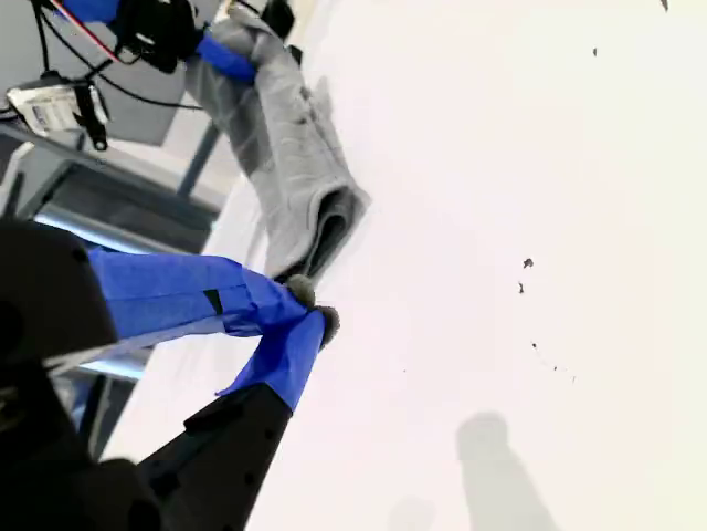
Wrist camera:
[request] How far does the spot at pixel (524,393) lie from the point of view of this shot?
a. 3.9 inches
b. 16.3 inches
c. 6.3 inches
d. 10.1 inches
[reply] c
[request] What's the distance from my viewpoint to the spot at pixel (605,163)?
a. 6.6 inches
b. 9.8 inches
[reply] a
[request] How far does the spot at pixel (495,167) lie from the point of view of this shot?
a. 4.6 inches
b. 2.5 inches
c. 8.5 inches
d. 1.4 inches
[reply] c
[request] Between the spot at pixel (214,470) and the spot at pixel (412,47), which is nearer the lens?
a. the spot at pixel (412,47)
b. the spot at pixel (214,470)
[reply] b
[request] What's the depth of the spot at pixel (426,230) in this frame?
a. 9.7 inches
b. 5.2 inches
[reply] a
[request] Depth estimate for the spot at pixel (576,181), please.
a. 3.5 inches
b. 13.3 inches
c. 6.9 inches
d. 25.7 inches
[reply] c
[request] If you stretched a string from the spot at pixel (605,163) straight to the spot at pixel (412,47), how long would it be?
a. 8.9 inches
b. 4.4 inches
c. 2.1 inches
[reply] a
